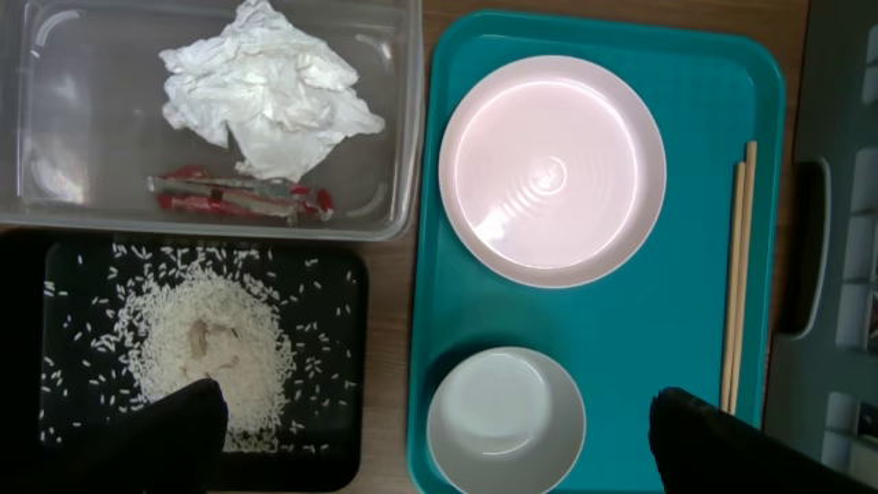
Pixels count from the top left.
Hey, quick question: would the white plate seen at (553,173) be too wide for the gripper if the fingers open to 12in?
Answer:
No
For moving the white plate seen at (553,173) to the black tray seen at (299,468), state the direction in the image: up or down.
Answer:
down
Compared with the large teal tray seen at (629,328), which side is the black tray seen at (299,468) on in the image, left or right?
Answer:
left
